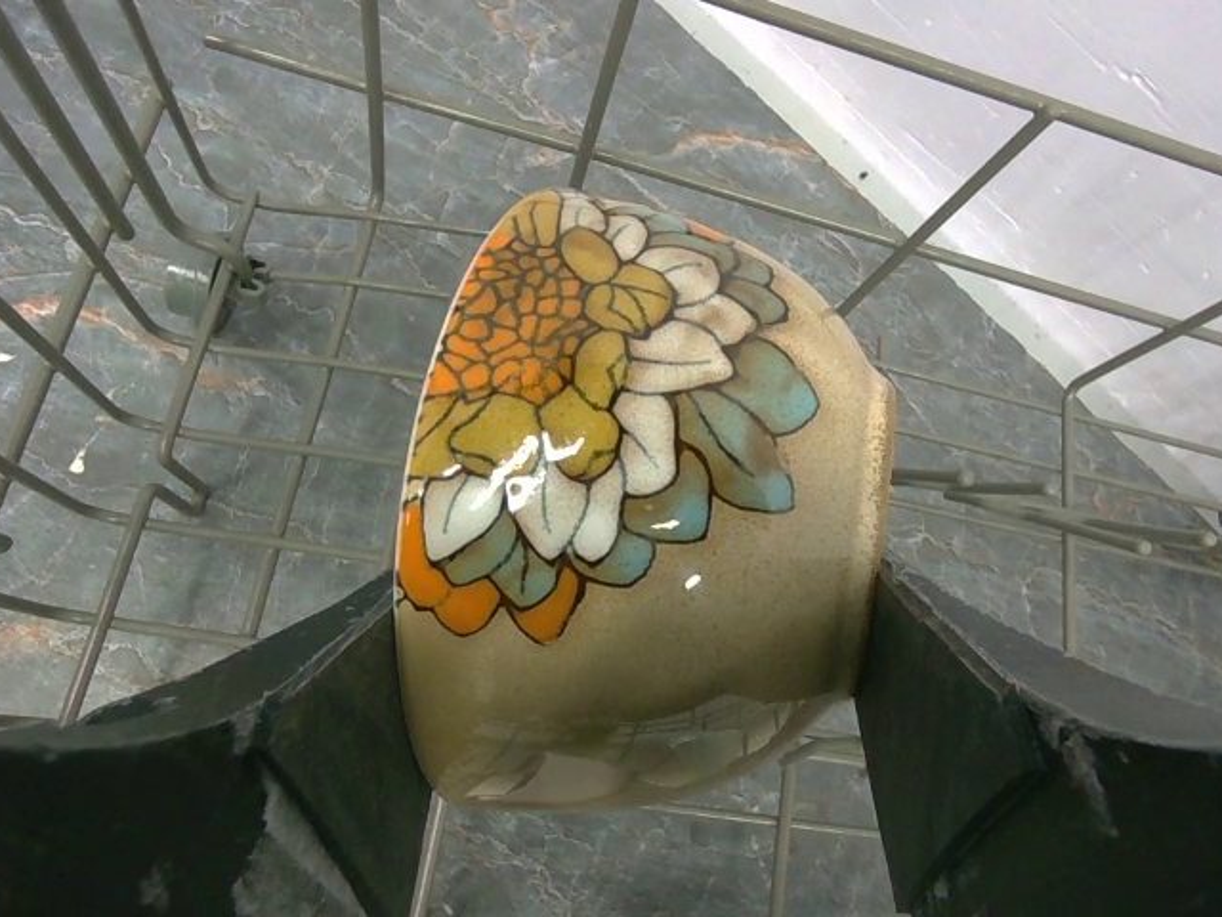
The true width of the painted flower at column 615, row 396 is 50 millimeters.
Relative to the camera, the dish rack at column 216, row 272 sits at a depth of 267 millimeters.
The true width of the tan bowl at column 638, row 539 is 66 millimeters.
From the painted flower at column 615, row 396 to the tan bowl at column 638, row 539 it is 19 millimeters.
